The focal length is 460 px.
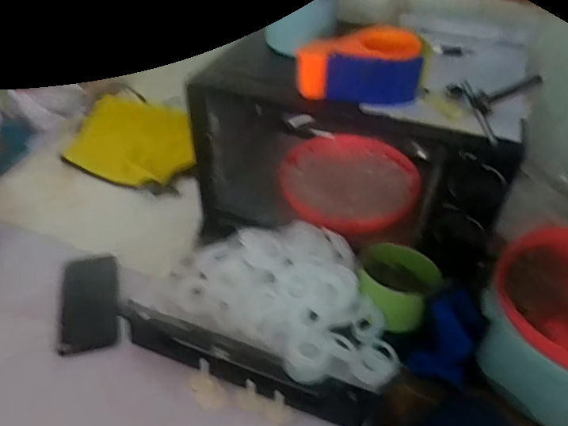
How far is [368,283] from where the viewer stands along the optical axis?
0.595m

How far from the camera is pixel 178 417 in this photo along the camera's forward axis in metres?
0.541

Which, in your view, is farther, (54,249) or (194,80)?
(54,249)

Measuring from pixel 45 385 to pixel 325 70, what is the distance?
1.677 feet

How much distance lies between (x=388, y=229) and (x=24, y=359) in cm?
52.7

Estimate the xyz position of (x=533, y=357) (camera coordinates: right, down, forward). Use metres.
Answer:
(0.280, 0.162, 0.517)

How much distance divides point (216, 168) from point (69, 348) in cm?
33.5

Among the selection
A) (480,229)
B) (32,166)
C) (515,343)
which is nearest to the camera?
(515,343)

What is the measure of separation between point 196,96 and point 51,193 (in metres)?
0.419

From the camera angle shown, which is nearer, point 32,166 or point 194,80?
point 194,80

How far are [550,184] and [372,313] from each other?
0.470 metres

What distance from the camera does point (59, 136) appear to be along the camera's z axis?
0.951 metres

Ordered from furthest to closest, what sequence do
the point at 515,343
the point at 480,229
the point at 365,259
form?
the point at 365,259 > the point at 480,229 > the point at 515,343

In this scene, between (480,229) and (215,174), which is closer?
(480,229)

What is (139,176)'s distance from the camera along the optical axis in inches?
34.52

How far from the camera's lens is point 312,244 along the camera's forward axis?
2.028 ft

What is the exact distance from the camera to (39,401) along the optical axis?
0.542 meters

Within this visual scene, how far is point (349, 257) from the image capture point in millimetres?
622

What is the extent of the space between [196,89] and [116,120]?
39.8 cm

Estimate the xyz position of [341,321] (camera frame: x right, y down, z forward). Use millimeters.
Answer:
(73, 138, 586)

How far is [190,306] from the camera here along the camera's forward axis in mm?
610

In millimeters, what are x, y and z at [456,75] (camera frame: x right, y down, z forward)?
(225, -179, 602)

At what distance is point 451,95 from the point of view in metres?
0.581
